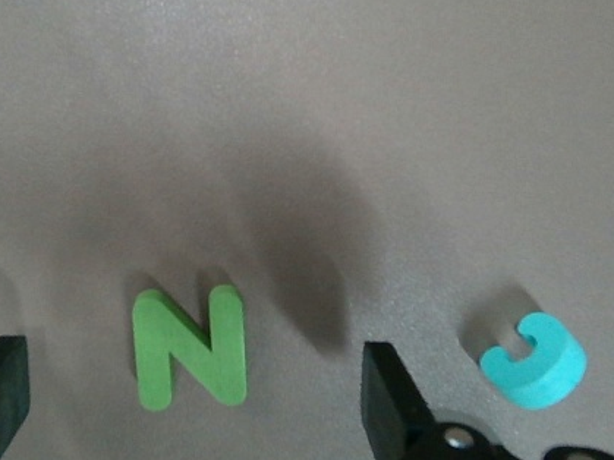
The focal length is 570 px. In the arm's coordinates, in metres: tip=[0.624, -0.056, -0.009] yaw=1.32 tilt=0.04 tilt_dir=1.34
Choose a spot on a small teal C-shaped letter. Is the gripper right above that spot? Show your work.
Small teal C-shaped letter: at (534, 359)
Where the gripper would land: (196, 367)
Gap right in the picture: about 0.089 m
Gap up in the picture: about 0.008 m
Picture right, in the arm's axes = (cos(yaw), sin(yaw)) = (cos(1.32), sin(1.32)) = (0.248, 0.969)
Picture up, in the arm's axes = (-sin(yaw), cos(yaw)) = (-0.969, 0.248)
Move = gap right * picture right + gap up * picture up = 0.089 * (0.248, 0.969) + 0.008 * (-0.969, 0.248) = (0.014, 0.088) m
New position = tip + move = (0.624, -0.056) + (0.014, 0.088) = (0.638, 0.032) m
Distance to move = sqrt(0.014^2 + 0.088^2) = 0.089 m
Lined up (within 0.02 m)? 0.089 >= 0.02, so no
